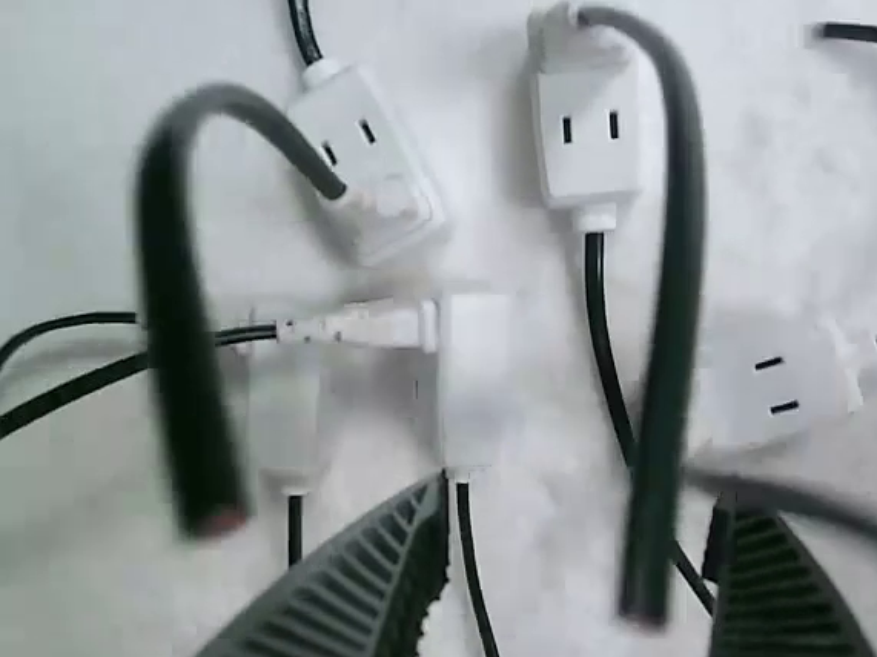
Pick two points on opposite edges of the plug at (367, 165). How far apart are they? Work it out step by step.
Real size ~ 5.2 cm
Opposite edges: (330, 62), (399, 251)
Apparent size = sqrt((399 - 330)**2 + (251 - 62)**2) = 201 px
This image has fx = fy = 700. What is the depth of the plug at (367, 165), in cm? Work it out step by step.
Distance from the camera = focal length * real size / apparent size = 700 * 5.2 / 201 = 18.1 cm
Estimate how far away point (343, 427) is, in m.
0.201
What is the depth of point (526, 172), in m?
0.182
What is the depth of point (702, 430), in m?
0.182
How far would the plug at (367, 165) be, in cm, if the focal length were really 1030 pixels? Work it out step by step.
Distance from the camera = focal length * real size / apparent size = 1030 * 5.2 / 201 = 26.6 cm
